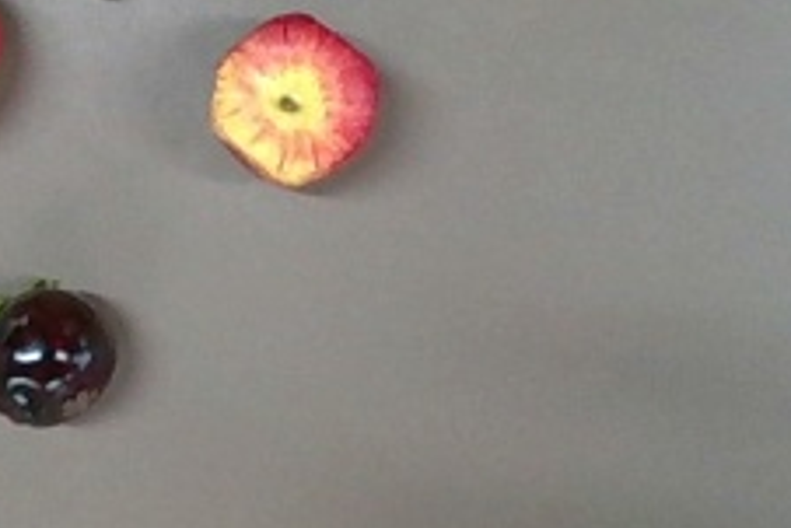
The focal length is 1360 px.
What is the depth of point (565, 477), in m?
0.621
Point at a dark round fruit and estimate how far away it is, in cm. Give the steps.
Location: (40, 361)
Edges: (21, 293), (60, 420)
Span in pixels = sqrt((60 - 21)^2 + (420 - 293)^2) = 133 px
Real span: about 5.7 cm
Distance = focal length * real span / span in pixels = 1360 * 5.7 / 133 = 58.3 cm
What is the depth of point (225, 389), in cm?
62.3
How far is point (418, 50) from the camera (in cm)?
59.8
